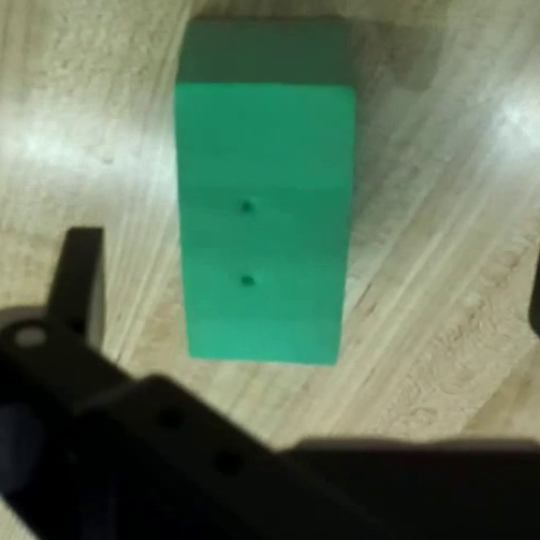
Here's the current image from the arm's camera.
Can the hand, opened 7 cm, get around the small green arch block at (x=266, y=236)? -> yes
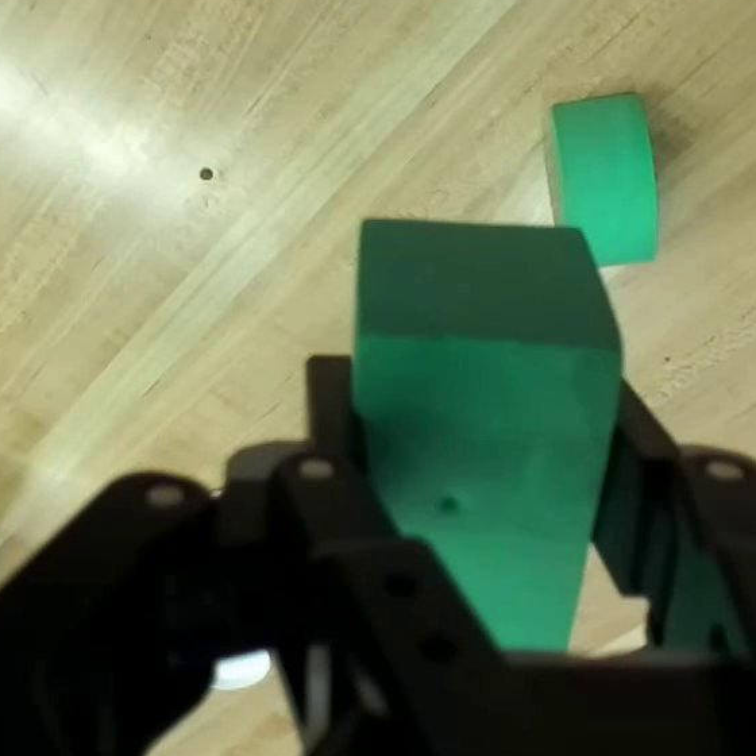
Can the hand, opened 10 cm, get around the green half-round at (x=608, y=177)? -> yes
